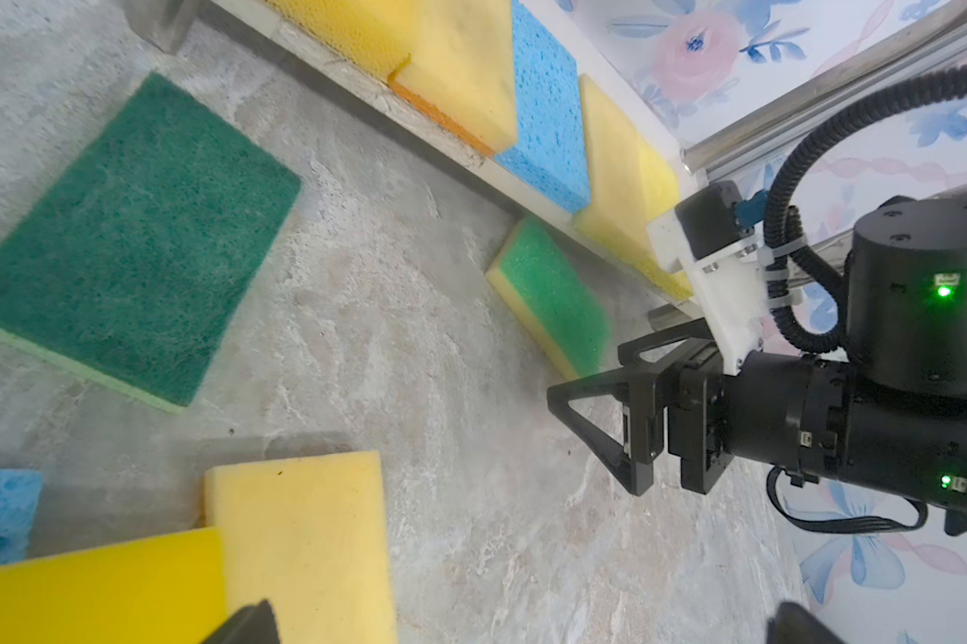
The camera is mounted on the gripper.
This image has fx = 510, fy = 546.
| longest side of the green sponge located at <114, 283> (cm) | 11.6 |
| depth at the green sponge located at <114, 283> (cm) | 18.3 |
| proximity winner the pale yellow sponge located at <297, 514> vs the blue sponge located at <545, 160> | pale yellow sponge |
